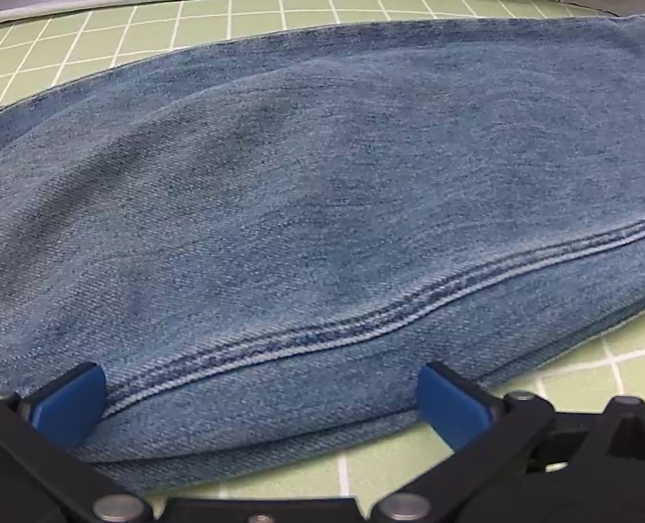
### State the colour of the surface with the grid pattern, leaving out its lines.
Pale green

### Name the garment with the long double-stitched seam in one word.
Jeans

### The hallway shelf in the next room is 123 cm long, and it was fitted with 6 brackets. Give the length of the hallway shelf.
The hallway shelf is 123 cm long.

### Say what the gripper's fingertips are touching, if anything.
The denim fabric

### Is point (232, 12) more in the foreground than point (575, 421)?
No

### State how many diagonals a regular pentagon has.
A regular pentagon has five diagonals.

